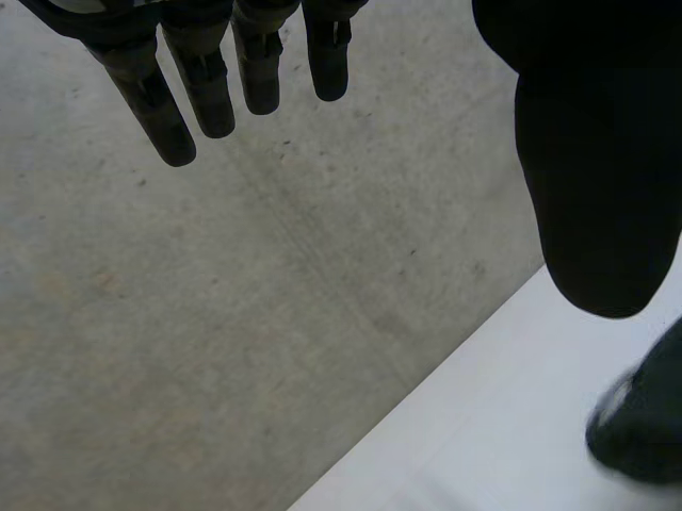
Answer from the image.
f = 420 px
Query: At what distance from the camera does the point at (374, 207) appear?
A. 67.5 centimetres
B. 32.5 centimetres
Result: A. 67.5 centimetres
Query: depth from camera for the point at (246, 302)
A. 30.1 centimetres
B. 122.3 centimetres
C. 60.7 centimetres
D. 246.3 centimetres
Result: C. 60.7 centimetres
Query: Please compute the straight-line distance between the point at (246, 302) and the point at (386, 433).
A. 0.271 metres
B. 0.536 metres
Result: A. 0.271 metres
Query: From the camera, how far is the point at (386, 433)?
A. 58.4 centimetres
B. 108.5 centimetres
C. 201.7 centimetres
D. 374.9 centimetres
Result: A. 58.4 centimetres
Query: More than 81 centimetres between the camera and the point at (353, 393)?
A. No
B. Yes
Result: A. No
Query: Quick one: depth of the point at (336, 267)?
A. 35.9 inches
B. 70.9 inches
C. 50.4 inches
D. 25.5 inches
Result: D. 25.5 inches
